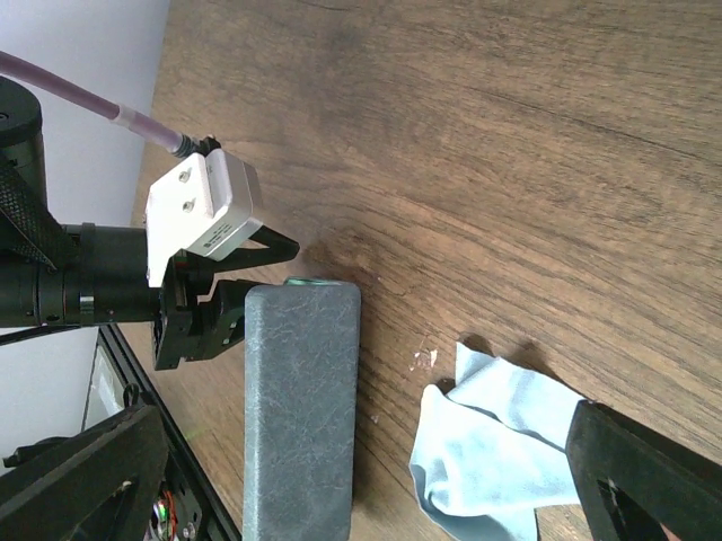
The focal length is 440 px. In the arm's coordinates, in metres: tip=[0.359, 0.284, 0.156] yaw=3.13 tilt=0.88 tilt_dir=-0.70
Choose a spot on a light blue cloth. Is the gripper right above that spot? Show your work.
Light blue cloth: pixel (490, 462)
Where the gripper would land: (581, 364)
Error right in the picture ≈ -0.041 m
Error up in the picture ≈ -0.050 m
Picture right, in the arm's axes = (cos(yaw), sin(yaw)) = (cos(3.13), sin(3.13)) = (-1.000, 0.012)
Picture up, in the arm's axes = (-sin(yaw), cos(yaw)) = (-0.012, -1.000)
Move = error right · picture right + error up · picture up = -0.041 · (-1.000, 0.012) + (-0.050) · (-0.012, -1.000) = (0.042, 0.050) m
New position = tip + move = (0.359, 0.284) + (0.042, 0.050) = (0.401, 0.334) m
Length of the move = √(0.042² + 0.050²) = 0.065 m
Lined up (within 0.02 m)? 0.065 ≥ 0.02, so no
